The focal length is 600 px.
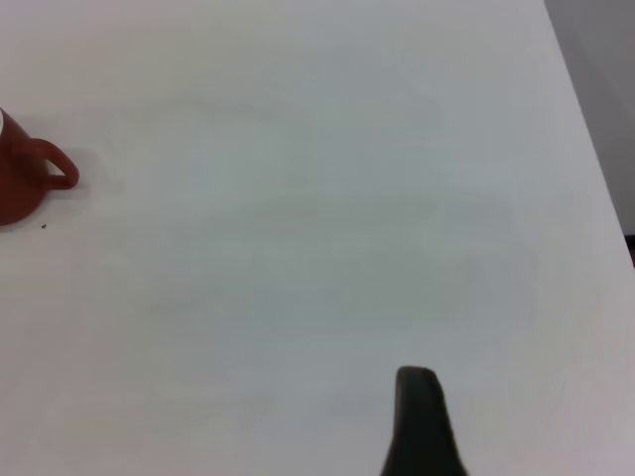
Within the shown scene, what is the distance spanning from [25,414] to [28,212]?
188 millimetres

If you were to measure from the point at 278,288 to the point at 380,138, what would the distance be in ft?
0.633

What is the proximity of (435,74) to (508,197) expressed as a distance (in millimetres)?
168

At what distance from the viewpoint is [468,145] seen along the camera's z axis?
1.967ft

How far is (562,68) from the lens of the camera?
64.6 centimetres

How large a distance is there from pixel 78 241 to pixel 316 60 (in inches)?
12.35

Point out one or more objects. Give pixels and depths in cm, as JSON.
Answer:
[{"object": "cup", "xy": [15, 188], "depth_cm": 53.0}]

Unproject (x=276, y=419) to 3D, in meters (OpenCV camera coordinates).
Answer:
(-0.028, 0.138, 0.471)

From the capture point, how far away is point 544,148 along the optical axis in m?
0.595

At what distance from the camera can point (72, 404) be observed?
1.583 feet

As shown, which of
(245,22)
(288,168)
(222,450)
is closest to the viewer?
(222,450)

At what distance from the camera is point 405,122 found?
617 mm

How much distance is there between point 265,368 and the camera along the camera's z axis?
49.1 cm

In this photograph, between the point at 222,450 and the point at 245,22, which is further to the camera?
the point at 245,22

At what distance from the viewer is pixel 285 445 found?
0.461 m

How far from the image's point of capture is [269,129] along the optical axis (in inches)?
24.31

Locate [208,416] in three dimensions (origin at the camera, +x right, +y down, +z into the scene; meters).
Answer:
(-0.081, 0.135, 0.474)

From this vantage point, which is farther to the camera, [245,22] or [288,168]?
[245,22]
